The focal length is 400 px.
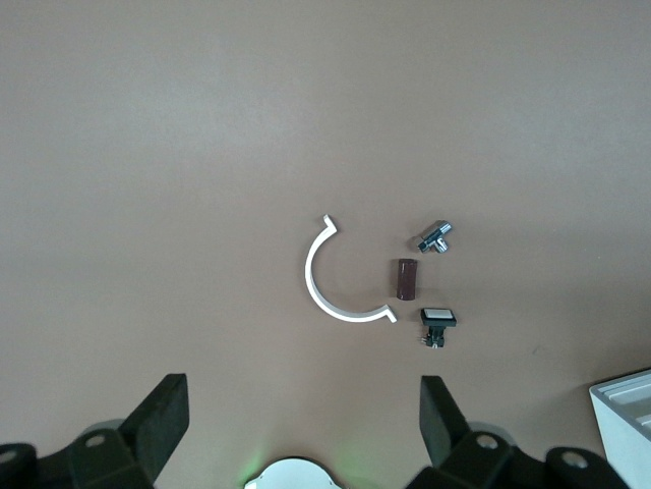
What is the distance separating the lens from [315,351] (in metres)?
0.666

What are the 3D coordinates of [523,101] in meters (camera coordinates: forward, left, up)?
(0.569, -0.283, 0.214)

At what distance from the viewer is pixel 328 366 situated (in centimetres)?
67.1

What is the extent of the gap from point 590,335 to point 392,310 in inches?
12.91

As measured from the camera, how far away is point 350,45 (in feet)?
1.849

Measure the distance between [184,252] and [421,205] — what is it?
0.385 metres

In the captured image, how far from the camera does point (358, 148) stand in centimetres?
59.3

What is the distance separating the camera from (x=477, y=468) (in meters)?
0.095

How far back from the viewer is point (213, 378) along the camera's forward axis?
0.684 meters

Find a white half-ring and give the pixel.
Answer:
[309, 274]

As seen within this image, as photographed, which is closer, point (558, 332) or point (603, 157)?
point (603, 157)

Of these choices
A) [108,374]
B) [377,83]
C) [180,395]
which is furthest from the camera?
[108,374]

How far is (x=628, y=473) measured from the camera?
0.612 meters

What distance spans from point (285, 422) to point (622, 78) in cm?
75.2

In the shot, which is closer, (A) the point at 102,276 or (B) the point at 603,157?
(B) the point at 603,157

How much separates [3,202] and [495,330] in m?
0.828

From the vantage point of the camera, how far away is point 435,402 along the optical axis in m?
0.127

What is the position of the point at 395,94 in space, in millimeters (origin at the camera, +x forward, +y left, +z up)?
(575, -97, 226)
